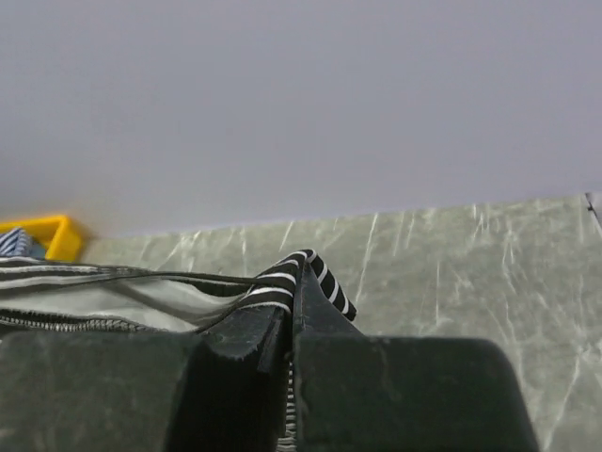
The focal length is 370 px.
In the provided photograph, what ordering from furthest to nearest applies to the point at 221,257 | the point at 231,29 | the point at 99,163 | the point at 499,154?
the point at 221,257 → the point at 99,163 → the point at 499,154 → the point at 231,29

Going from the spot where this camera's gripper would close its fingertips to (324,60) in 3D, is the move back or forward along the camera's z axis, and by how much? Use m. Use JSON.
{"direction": "forward", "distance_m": 0.274}

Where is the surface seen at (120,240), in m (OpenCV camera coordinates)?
(-0.368, 0.032, 0.722)

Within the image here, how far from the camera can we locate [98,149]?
0.550m

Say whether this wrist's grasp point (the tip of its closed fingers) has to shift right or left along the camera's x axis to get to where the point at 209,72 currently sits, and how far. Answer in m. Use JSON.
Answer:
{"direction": "left", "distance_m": 0.113}

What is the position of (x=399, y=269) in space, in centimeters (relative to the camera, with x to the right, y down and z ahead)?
(14.3, 7.1, 58.0)

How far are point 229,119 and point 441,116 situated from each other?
281 millimetres

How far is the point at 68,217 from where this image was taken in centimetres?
69.6

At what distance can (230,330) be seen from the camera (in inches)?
3.13

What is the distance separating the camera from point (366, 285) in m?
0.574

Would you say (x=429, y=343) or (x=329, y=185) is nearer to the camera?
(x=429, y=343)

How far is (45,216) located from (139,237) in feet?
0.588

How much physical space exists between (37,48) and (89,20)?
8.5cm

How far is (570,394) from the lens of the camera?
1.467 feet

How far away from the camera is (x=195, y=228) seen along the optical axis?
0.705m

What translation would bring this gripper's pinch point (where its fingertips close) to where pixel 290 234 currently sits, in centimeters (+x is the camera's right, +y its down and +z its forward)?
(-2.7, -0.1, 50.6)

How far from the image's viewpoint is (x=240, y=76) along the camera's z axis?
1.458 feet

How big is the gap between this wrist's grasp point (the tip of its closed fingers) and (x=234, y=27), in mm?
345

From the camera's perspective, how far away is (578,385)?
1.480 feet

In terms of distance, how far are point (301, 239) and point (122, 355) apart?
0.612 meters

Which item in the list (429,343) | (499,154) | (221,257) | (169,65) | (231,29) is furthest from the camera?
(221,257)

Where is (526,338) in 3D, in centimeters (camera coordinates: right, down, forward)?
(29.2, 15.3, 49.1)

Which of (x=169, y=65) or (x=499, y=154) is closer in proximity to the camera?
(x=169, y=65)

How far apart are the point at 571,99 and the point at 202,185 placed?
20.97 inches

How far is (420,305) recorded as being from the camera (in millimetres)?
542

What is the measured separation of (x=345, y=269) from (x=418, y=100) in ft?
0.907
